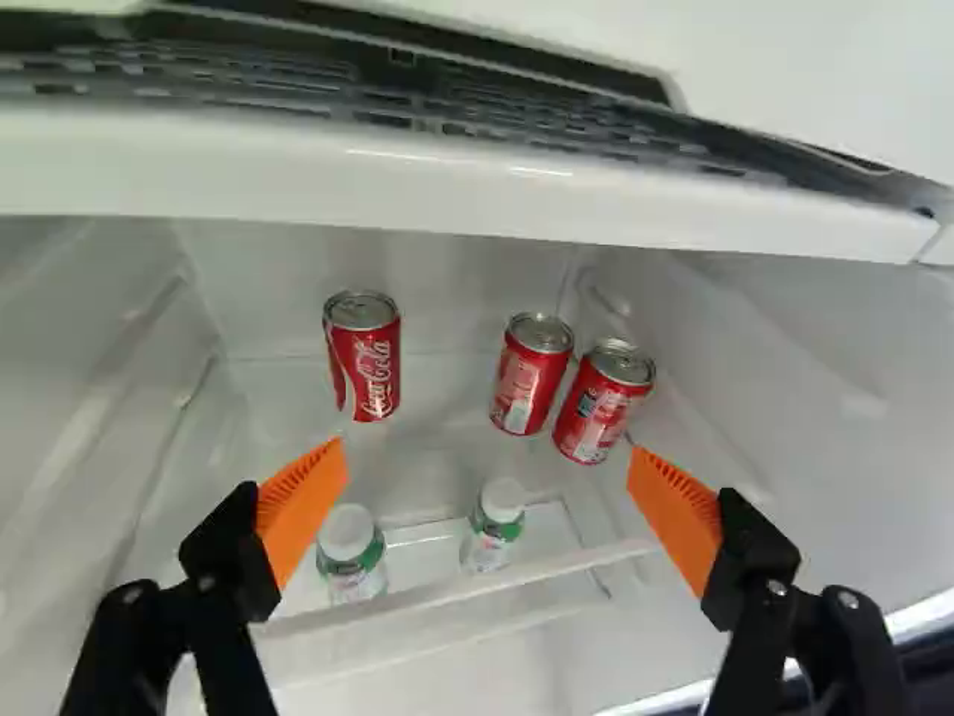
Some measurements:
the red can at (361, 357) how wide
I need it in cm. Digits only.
5.4
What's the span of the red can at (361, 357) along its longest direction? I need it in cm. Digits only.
10.9
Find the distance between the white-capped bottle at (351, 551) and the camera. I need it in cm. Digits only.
27.1
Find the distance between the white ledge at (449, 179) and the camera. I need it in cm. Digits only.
6.9
